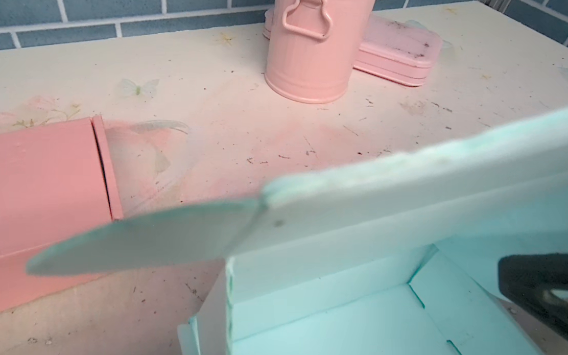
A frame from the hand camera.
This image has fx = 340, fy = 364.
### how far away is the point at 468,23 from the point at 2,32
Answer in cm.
approx 65.1 cm

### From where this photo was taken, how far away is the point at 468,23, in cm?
Roughly 57.9 cm.

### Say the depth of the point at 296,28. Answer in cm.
The depth is 32.2 cm.

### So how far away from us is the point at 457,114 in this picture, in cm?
Roughly 39.9 cm from the viewpoint.

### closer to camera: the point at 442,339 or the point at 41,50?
The point at 442,339, I think.

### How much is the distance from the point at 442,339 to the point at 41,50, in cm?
Looks like 46.2 cm.

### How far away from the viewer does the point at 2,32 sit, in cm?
Close to 36.9 cm.

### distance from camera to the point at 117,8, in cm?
About 41.5 cm from the camera.

